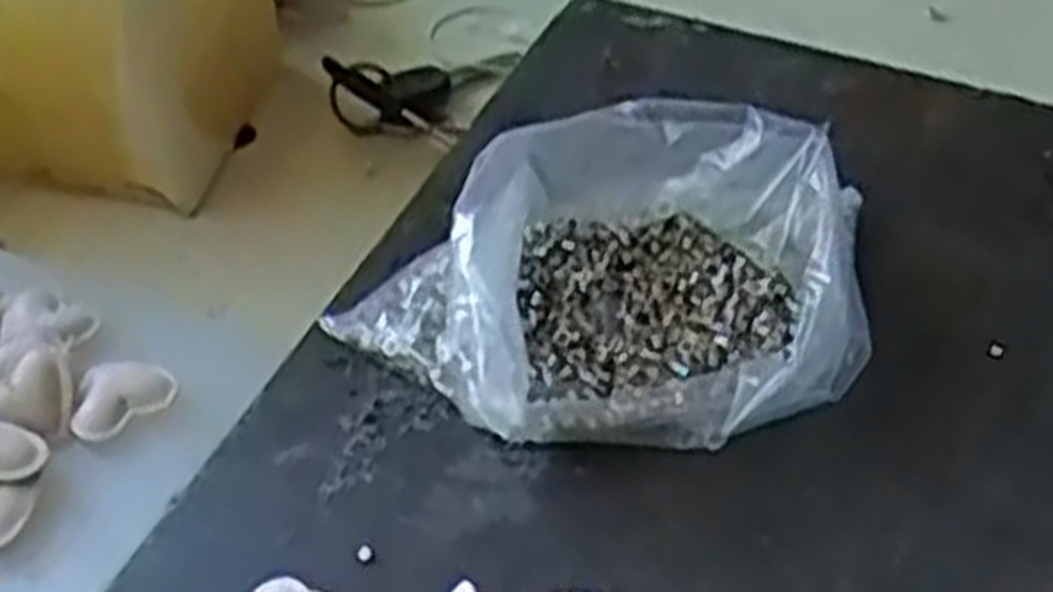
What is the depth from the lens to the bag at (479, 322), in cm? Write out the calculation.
Edges: (321, 318), (868, 318)
Real size across the line of sight ≈ 17.0 cm
Size in the image = 868 - 321 = 547 px
Focal length ≈ 1340 px
Distance from the camera = focal length · real size / size in the image = 1340 · 17.0 / 547 = 41.6 cm
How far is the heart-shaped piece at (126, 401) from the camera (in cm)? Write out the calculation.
Edges: (70, 430), (172, 375)
Real size across the line of sight ≈ 3.7 cm
Size in the image = √((172 - 70)² + (430 - 375)²) = 116 px
Distance from the camera = focal length · real size / size in the image = 1340 · 3.7 / 116 = 42.7 cm
